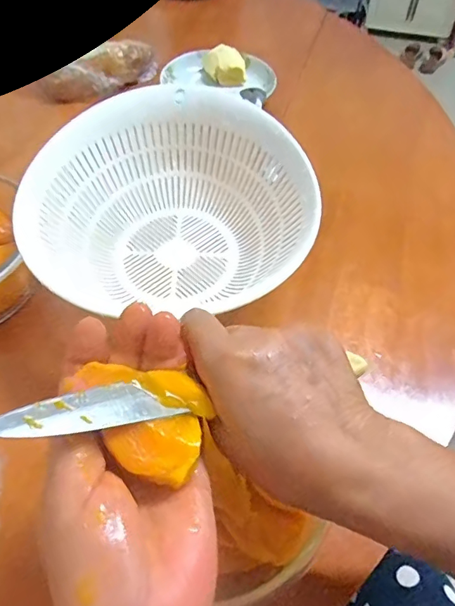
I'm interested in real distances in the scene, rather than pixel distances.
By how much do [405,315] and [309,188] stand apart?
0.144 metres

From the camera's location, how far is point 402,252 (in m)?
0.466

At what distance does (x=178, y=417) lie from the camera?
22.3cm

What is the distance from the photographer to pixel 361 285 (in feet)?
1.449

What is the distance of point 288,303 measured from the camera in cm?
42.8

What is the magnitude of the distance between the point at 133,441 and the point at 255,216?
30.3 cm

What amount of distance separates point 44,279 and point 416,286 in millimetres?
326

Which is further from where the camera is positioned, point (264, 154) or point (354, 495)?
point (264, 154)

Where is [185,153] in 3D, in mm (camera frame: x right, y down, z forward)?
(-44, -158, 495)

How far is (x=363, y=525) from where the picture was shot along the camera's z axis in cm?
21.3

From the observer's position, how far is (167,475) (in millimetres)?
210

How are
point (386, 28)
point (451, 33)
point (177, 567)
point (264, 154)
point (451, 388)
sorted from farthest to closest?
point (386, 28)
point (451, 33)
point (264, 154)
point (451, 388)
point (177, 567)

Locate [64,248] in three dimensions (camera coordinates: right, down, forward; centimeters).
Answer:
(-14.0, -4.7, 40.2)

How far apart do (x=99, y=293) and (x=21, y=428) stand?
208mm

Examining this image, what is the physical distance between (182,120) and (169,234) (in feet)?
0.397

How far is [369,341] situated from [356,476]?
0.213 m

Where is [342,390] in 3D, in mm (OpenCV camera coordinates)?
(58, 44, 237)

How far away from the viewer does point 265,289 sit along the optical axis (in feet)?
1.130

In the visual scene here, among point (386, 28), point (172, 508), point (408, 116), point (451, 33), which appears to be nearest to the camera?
point (172, 508)

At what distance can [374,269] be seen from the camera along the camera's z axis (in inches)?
17.89

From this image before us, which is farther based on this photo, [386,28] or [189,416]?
[386,28]

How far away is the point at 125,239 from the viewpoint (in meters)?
0.463

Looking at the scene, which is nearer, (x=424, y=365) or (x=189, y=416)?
(x=189, y=416)
